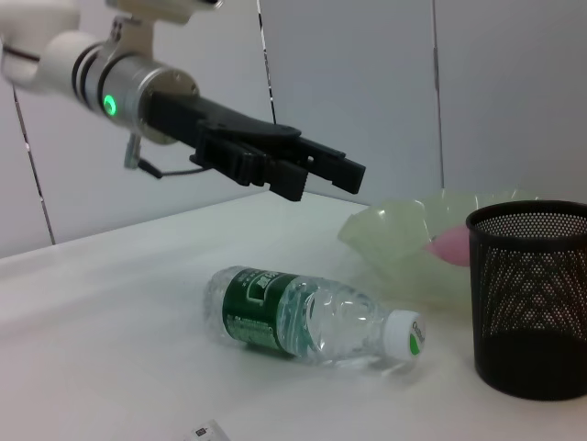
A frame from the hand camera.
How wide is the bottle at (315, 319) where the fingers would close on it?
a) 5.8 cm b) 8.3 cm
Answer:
a)
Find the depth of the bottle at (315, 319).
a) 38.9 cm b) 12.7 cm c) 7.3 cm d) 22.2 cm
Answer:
a)
